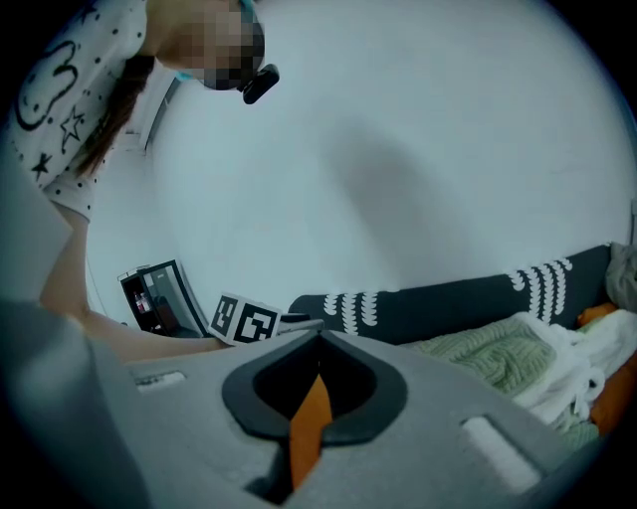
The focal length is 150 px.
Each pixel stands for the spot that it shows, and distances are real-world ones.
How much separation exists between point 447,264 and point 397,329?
0.782 feet

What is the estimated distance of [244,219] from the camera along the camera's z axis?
623 mm

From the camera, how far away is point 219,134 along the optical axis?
56.0 centimetres

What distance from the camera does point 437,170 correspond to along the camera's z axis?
1.006 ft

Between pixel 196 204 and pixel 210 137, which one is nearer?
pixel 210 137

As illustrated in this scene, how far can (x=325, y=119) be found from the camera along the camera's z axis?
37.8cm

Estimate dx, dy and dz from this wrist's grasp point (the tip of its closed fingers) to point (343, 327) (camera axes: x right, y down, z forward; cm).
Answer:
(8.7, 18.1, 34.9)

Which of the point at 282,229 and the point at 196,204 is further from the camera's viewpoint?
the point at 196,204

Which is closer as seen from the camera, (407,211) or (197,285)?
(407,211)

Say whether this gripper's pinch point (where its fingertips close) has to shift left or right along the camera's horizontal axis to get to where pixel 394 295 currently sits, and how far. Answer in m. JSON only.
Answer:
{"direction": "right", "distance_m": 0.232}

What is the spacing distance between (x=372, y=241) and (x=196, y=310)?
1720 millimetres

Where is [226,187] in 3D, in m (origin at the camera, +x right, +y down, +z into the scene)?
(-0.449, -0.331, 0.623)

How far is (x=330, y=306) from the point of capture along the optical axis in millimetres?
490

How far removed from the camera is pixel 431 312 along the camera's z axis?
34.9cm

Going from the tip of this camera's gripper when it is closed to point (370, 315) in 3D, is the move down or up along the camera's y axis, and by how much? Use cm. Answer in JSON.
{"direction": "down", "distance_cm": 12.9}

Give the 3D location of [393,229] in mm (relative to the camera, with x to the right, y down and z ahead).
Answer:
(212, -76, 400)

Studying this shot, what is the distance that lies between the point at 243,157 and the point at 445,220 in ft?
2.53

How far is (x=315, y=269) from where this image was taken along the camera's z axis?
543mm

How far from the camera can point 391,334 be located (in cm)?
38.9

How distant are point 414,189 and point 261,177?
53.4 centimetres

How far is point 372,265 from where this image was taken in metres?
0.45

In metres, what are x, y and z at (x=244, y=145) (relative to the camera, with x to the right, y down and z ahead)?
(-0.322, -0.473, 0.521)

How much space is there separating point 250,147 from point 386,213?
590 mm

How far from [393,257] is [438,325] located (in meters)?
0.24

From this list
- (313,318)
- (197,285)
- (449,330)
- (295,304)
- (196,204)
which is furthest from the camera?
(197,285)

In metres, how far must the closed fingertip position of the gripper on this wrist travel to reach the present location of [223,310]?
0.16

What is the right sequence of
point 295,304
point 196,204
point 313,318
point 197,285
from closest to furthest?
point 313,318 < point 295,304 < point 196,204 < point 197,285
